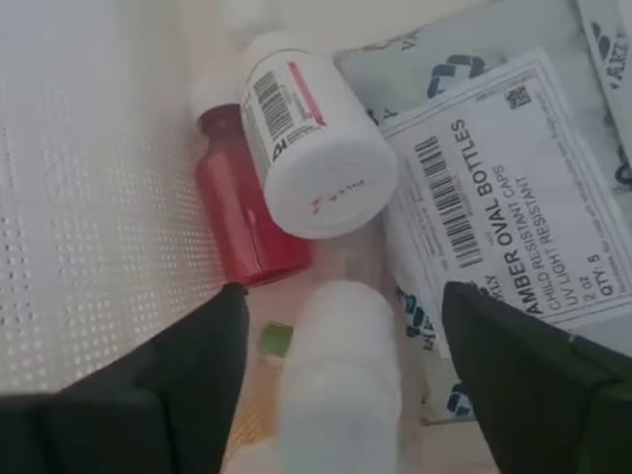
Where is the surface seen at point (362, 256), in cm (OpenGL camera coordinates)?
(2.4, -1.0, -21.9)

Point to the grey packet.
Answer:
(528, 211)

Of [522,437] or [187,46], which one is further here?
[187,46]

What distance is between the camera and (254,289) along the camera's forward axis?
22.8cm

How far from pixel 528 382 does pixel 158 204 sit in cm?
22.0

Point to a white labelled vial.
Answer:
(317,145)

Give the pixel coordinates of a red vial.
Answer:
(238,217)

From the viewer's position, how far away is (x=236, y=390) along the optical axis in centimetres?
9.1

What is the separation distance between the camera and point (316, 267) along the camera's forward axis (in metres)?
0.223

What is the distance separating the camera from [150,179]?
0.245 metres

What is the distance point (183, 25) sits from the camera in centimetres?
24.7

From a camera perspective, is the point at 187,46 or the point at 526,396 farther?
the point at 187,46

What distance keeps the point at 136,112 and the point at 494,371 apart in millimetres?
241

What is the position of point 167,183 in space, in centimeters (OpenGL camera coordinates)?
(-8.6, 3.1, -24.4)

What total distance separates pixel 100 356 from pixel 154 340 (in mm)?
175

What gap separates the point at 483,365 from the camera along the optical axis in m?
0.081

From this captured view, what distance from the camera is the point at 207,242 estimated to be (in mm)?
240

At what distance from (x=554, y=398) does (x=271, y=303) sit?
174 mm

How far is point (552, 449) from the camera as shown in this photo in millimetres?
64

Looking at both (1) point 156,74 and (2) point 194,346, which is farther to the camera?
(1) point 156,74
